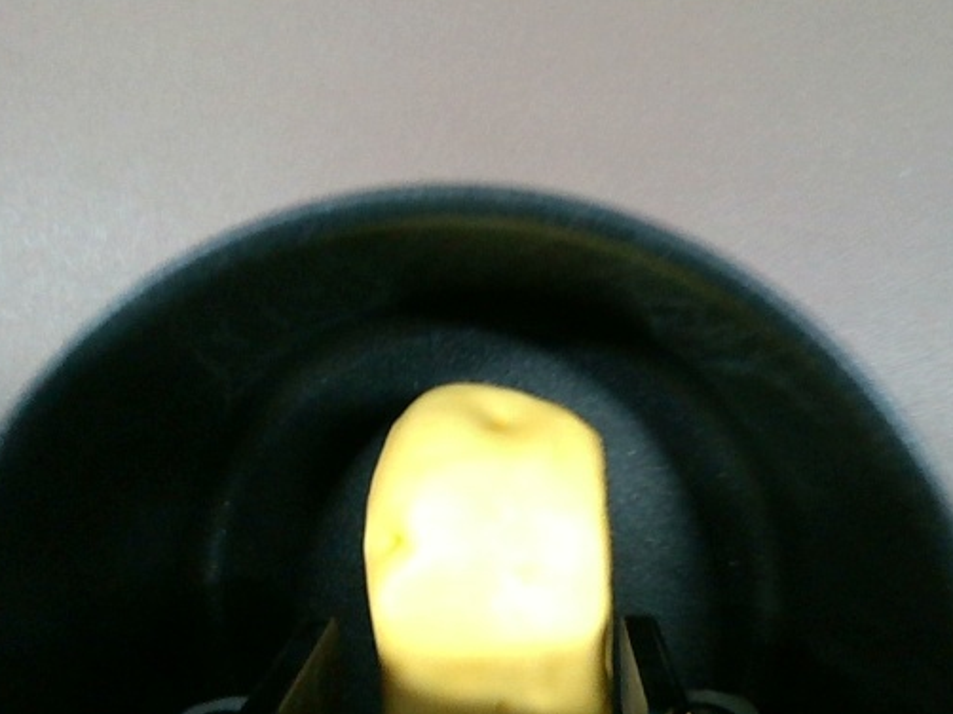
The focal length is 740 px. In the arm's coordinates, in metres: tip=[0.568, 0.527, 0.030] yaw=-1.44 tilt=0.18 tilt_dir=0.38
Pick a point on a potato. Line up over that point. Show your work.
Potato: at (485, 587)
Spot straight below the gripper: (478, 648)
Offset right in the picture ≈ 0.003 m
Offset up in the picture ≈ 0.018 m
Picture right, in the arm's axes = (cos(yaw), sin(yaw)) = (cos(-1.44), sin(-1.44)) = (0.130, -0.991)
Picture up, in the arm's axes = (-sin(yaw), cos(yaw)) = (0.991, 0.130)
Move = offset right × picture right + offset up × picture up = 0.003 × (0.130, -0.991) + 0.018 × (0.991, 0.130) = (0.018, -0.001) m
New position = tip + move = (0.568, 0.527) + (0.018, -0.001) = (0.586, 0.526) m
Distance to move = √(0.018² + (-0.001)²) = 0.018 m
Lined up to begin with (within 0.02 m)? 0.018 < 0.02, so yes
